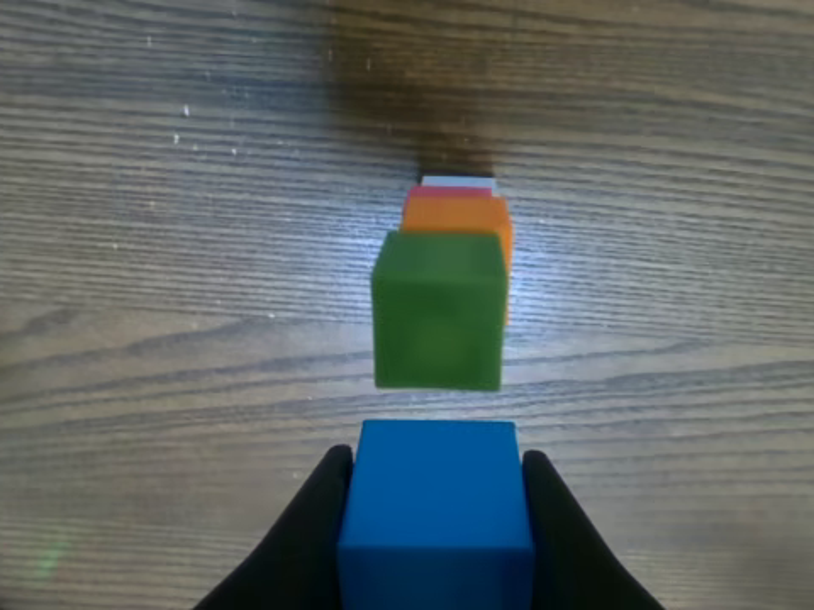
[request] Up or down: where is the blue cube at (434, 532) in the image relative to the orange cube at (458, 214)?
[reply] down
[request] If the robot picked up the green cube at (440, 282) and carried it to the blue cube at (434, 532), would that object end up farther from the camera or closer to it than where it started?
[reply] closer
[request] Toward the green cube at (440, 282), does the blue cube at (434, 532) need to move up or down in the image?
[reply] up
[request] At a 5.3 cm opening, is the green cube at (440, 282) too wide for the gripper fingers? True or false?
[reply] false
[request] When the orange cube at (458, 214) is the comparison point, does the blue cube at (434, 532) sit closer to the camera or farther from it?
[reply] closer
